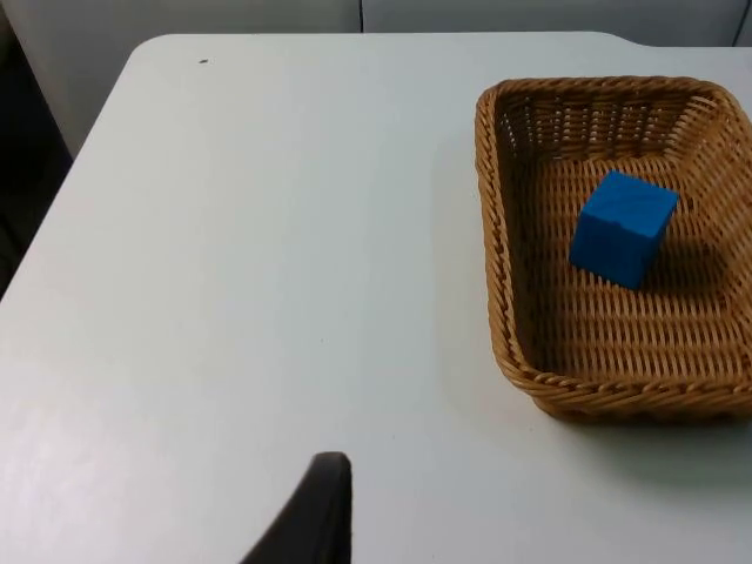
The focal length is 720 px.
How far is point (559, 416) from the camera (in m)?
0.457
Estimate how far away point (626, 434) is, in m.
0.448
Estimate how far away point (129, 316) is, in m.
0.530
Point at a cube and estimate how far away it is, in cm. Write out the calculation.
Position in the image: (623, 229)
Opposite edges: (600, 276), (640, 179)
Span in the image = √((640 − 600)² + (276 − 179)²) = 105 px
True span ≈ 7.1 cm
Distance from the camera = focal length × true span / span in the image = 720 × 7.1 / 105 = 48.7 cm
